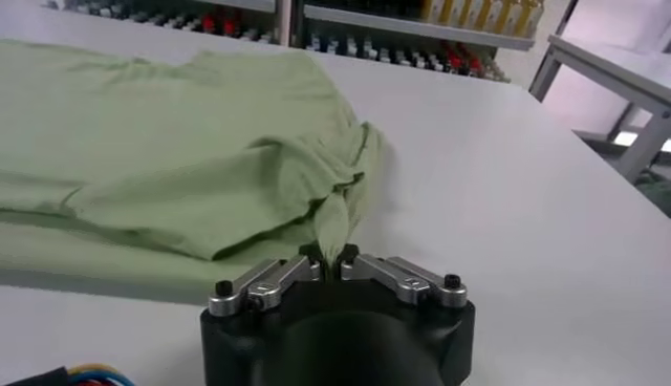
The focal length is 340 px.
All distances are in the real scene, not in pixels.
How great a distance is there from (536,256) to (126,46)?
528mm

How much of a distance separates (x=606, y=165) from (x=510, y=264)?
24.8cm

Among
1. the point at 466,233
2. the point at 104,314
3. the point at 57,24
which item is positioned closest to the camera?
the point at 104,314

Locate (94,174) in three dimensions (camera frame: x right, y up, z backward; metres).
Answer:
(-0.182, 0.015, -0.253)

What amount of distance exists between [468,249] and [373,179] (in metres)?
0.10

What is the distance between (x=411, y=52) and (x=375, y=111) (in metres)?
1.20

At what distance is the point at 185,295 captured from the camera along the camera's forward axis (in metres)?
0.23

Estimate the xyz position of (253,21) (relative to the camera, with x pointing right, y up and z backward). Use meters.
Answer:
(-0.364, 0.730, -1.445)

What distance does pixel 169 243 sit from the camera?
0.21m

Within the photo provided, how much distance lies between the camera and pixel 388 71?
540 millimetres

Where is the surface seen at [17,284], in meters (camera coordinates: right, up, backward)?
(-0.195, -0.055, -0.206)

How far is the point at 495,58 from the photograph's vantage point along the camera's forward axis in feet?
5.36

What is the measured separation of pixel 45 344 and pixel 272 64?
0.39m

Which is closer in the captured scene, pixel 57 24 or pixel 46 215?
pixel 46 215

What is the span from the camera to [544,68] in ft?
3.82

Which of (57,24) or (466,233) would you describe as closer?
(466,233)

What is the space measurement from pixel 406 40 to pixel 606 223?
1408 millimetres

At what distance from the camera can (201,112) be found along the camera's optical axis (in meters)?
0.35

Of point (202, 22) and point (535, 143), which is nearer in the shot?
point (535, 143)

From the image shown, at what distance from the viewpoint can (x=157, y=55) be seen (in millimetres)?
443

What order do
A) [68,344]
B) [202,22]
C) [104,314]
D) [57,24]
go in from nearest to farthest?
[68,344] → [104,314] → [57,24] → [202,22]

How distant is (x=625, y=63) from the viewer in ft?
2.85

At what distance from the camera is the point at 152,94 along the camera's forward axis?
0.36 m
